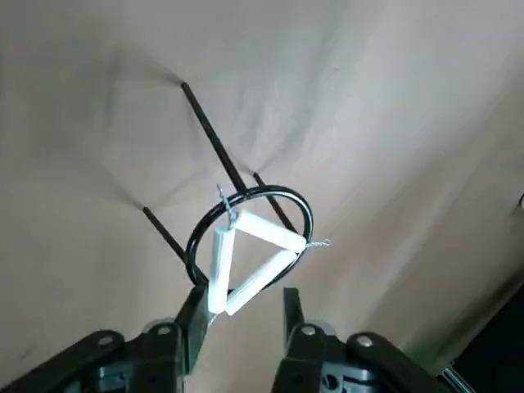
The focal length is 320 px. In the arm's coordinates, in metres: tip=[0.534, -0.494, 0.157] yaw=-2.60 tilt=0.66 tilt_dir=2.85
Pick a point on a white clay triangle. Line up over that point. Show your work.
White clay triangle: at (263, 232)
Going straight down, the gripper lands at: (172, 168)
Error right in the picture ≈ 0.021 m
Error up in the picture ≈ 0.019 m, ignoring height (the point only appears below the landing spot because of the viewpoint)
Picture right, in the arm's axes = (cos(yaw), sin(yaw)) = (cos(-2.60), sin(-2.60)) = (-0.857, -0.516)
Picture up, in the arm's axes = (-sin(yaw), cos(yaw)) = (0.516, -0.857)
Move = error right × picture right + error up × picture up = 0.021 × (-0.857, -0.516) + 0.019 × (0.516, -0.857) = (-0.008, -0.027) m
Goal = tip + move = (0.534, -0.494) + (-0.008, -0.027) = (0.526, -0.521) m
Length of the move = √((-0.008)² + (-0.027)²) = 0.028 m
Lined up before the move (within 0.02 m)? 0.028 ≥ 0.02, so no
